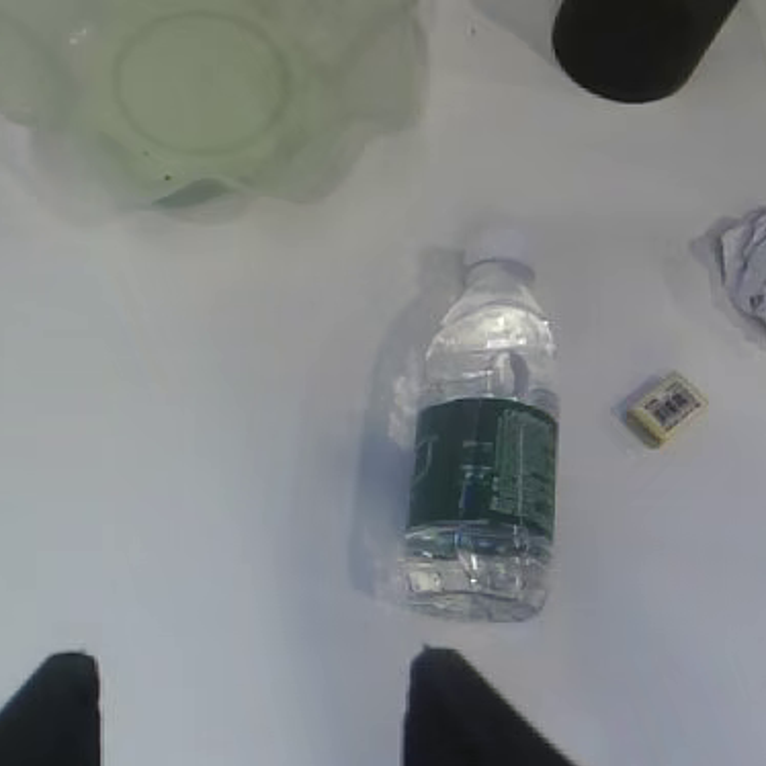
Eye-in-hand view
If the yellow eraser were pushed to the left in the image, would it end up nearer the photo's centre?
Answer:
yes
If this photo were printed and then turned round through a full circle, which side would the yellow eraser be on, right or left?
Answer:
right
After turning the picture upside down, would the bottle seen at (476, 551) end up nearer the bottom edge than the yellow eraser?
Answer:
no
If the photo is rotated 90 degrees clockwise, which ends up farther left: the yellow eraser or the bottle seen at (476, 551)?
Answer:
the bottle
